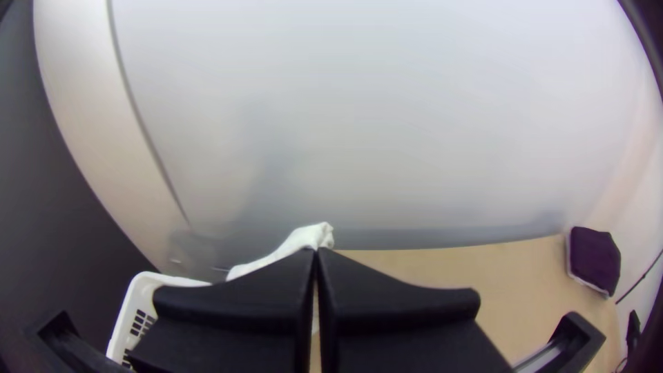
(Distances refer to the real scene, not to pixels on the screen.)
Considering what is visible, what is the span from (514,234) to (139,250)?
1.832 metres

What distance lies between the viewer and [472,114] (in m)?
0.419

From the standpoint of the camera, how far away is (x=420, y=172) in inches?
21.25

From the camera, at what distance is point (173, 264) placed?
109.7 cm

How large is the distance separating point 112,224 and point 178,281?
80.7 cm

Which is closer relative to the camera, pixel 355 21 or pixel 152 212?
pixel 355 21

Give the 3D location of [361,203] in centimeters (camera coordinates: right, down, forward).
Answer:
(12.5, 3.3, 62.9)

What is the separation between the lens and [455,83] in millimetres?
385

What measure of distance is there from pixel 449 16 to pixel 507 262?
0.604 metres

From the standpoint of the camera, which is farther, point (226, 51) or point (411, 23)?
point (226, 51)

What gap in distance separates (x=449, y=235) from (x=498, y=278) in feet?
0.864

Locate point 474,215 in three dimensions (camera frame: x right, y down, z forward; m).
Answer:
(0.498, 0.077, 0.619)

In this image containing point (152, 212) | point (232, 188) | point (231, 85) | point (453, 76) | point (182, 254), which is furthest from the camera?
point (182, 254)

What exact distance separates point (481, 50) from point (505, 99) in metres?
0.132

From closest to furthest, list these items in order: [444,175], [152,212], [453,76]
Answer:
[453,76]
[444,175]
[152,212]

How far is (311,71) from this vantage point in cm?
41.1

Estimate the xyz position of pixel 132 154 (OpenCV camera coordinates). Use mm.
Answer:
(-576, -116, 587)

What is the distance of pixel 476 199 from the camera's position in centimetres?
57.3

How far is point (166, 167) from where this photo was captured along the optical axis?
0.611m

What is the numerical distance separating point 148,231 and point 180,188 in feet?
1.501

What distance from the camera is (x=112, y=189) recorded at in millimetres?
728

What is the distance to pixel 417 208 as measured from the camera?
621 mm

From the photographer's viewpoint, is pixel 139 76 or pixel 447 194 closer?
pixel 139 76
